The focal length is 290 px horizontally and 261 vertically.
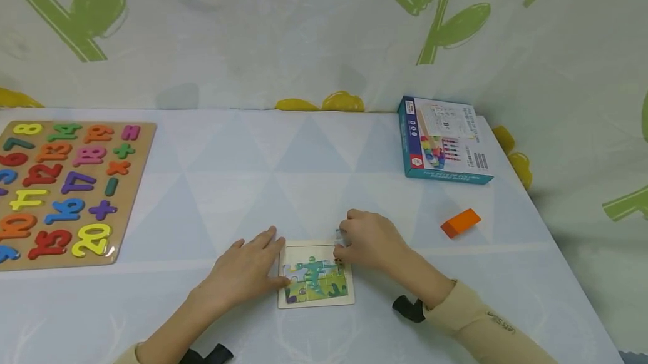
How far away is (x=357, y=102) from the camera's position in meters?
0.651

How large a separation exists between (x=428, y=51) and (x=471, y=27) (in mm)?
83

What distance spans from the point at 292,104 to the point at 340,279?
406 mm

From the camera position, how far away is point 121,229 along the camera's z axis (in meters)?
0.460

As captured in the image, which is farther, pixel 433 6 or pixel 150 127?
pixel 150 127

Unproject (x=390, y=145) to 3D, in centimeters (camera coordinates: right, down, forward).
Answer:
(14.0, -8.5, 60.4)

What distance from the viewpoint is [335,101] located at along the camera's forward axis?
0.642m

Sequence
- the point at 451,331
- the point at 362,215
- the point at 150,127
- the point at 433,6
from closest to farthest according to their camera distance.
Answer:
1. the point at 451,331
2. the point at 362,215
3. the point at 433,6
4. the point at 150,127

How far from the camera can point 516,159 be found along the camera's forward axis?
0.597 meters

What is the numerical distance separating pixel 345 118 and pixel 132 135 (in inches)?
16.12

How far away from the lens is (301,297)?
0.418m

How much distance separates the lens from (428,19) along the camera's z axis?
0.507 metres

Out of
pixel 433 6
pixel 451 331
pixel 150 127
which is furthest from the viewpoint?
pixel 150 127

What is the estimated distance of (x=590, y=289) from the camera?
47.1cm

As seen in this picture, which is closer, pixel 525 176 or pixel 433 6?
pixel 433 6

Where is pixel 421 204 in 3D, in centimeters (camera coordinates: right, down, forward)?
(18.3, 4.6, 53.7)

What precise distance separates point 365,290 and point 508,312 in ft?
0.738

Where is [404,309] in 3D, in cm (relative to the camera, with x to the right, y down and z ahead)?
(11.1, 19.5, 39.5)

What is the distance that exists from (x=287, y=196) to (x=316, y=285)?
0.177 m

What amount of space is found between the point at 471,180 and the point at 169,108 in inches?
24.46

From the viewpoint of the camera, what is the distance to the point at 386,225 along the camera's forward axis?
15.44 inches

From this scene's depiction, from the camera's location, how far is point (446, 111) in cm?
63.8

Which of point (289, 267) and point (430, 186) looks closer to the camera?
point (289, 267)
